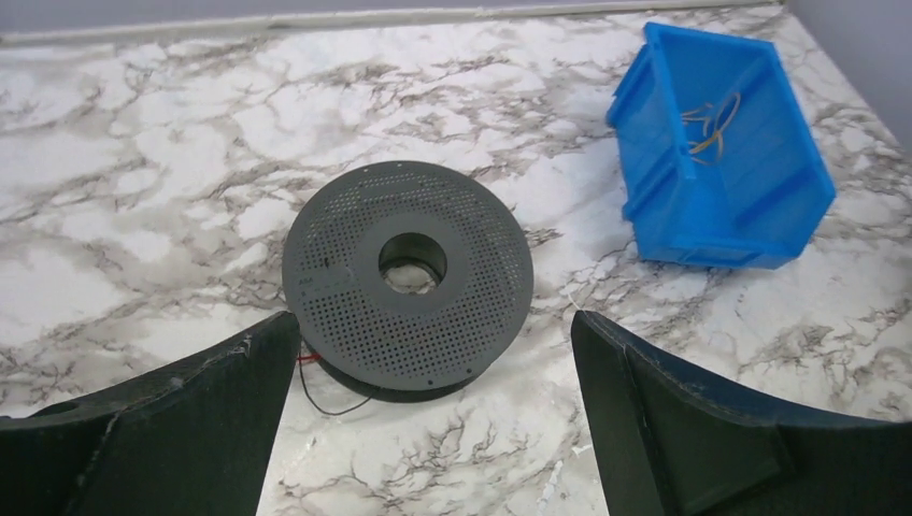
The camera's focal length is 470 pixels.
The distance separating the dark grey perforated spool at column 400, row 212 from the fingertips is 25.0 cm.
To be level with the marble at column 175, row 140, the gripper must still advance 31.1 cm.
In the photo, the marble at column 175, row 140 is found to the left of the gripper.
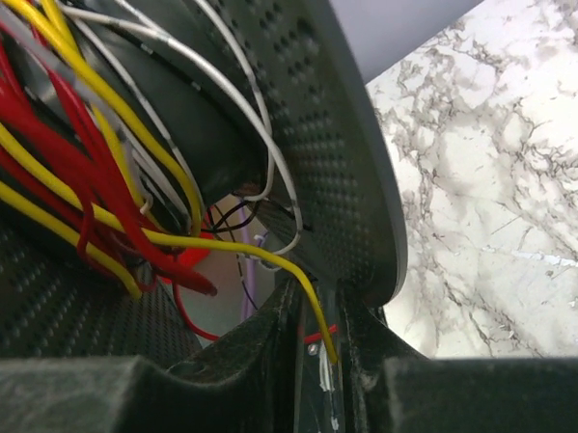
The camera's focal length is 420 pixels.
The distance separating the marble at column 558, row 111 from the fingertips is 38.1 cm.
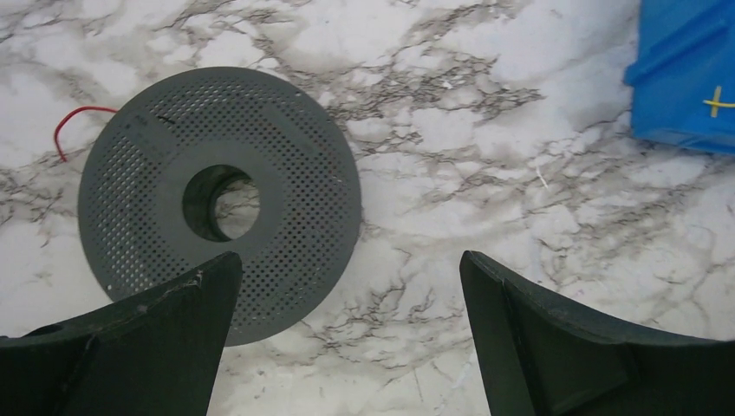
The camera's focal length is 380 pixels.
The distance separating the black perforated plastic spool at column 228, row 119 from the fingertips is 17.4 cm.
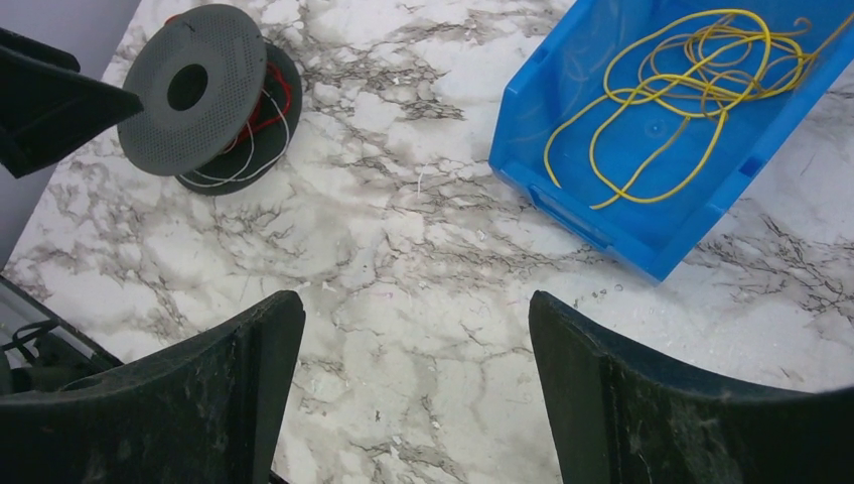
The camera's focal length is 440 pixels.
The distance separating the spool at column 211, row 78 from the fingertips is 41.9 cm.
